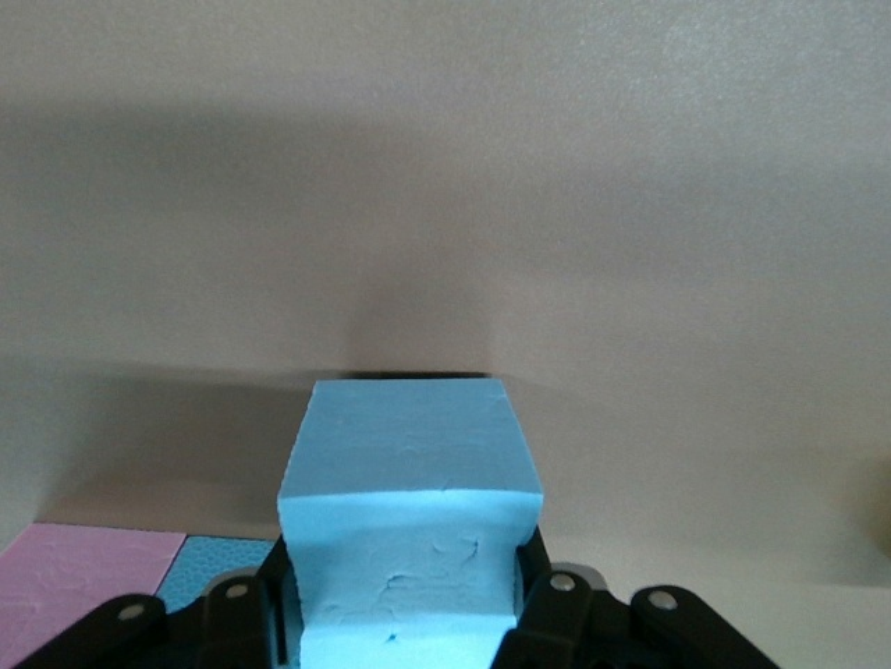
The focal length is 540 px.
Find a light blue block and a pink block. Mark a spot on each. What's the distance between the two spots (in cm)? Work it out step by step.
Light blue block: pixel (409, 498), depth ≈ 12.5 cm
Pink block: pixel (60, 570), depth ≈ 19.6 cm
Gap across the image ≈ 14.2 cm
Depth gap = 19.6 - 12.5 = 7.1 cm
Total distance = sqrt(gap across the image^2 + depth gap^2) = sqrt(14.2^2 + 7.1^2) = 15.9 cm
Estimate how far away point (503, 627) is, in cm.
13.9
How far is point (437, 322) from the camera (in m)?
0.177
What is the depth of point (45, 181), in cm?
15.8
